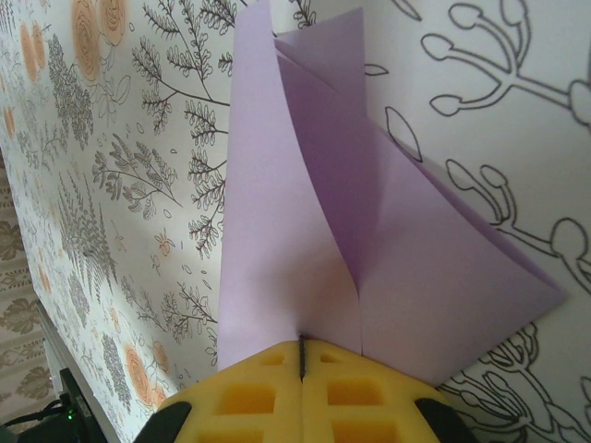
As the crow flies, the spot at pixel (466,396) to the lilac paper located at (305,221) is 4.6 cm.
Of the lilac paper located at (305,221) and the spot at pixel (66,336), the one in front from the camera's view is the lilac paper located at (305,221).
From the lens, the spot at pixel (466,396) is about 6.5 cm away.
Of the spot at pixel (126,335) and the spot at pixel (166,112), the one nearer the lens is the spot at pixel (166,112).
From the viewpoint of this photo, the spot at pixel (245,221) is 10.0 cm away.
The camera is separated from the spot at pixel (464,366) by 6.3 cm.
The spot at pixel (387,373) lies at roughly 7.2 cm from the camera.
